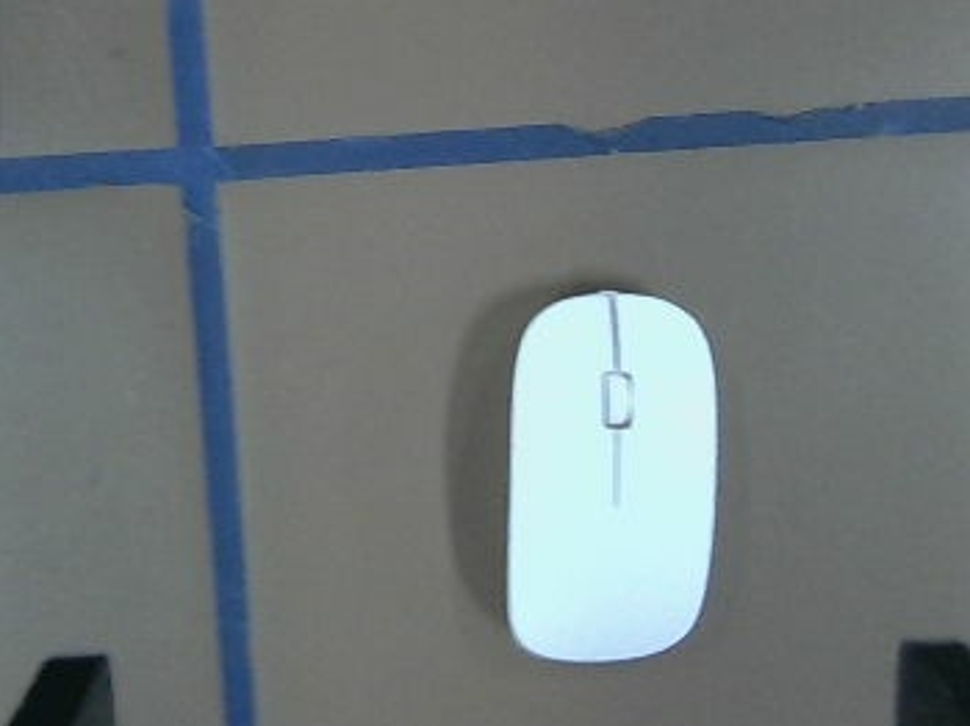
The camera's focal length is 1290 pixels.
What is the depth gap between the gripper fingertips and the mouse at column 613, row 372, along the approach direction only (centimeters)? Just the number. 19.7
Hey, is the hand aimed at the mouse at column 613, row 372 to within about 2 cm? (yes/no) no
